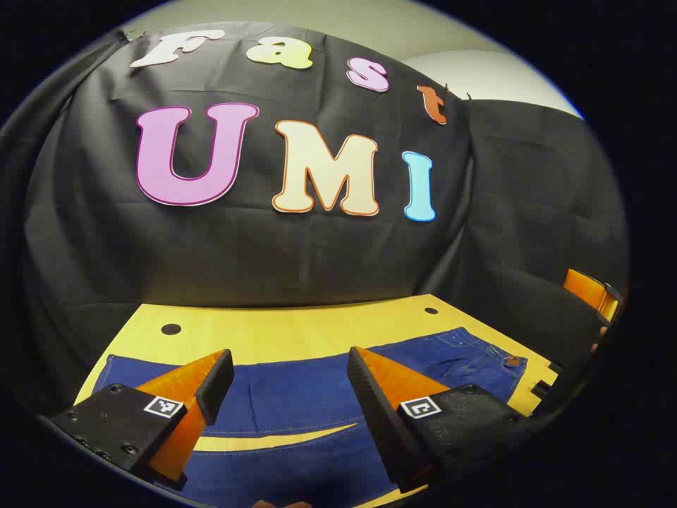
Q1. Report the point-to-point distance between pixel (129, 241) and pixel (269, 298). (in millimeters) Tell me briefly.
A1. distance from pixel (129, 241) to pixel (269, 298) is roughly 516mm

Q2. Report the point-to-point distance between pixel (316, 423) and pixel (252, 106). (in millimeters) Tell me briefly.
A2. distance from pixel (316, 423) to pixel (252, 106) is roughly 881mm

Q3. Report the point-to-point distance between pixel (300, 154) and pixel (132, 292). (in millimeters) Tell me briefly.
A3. distance from pixel (300, 154) to pixel (132, 292) is roughly 759mm

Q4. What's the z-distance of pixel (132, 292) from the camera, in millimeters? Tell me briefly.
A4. Measured from the camera, pixel (132, 292) is 506mm away.

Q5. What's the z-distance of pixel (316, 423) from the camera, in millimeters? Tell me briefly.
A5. From the viewpoint of this photo, pixel (316, 423) is 270mm away.

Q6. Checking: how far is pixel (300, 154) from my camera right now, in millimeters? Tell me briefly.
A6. The image puts pixel (300, 154) at a depth of 612mm.

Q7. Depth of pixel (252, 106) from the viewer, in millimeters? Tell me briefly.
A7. The range from the camera to pixel (252, 106) is 504mm.

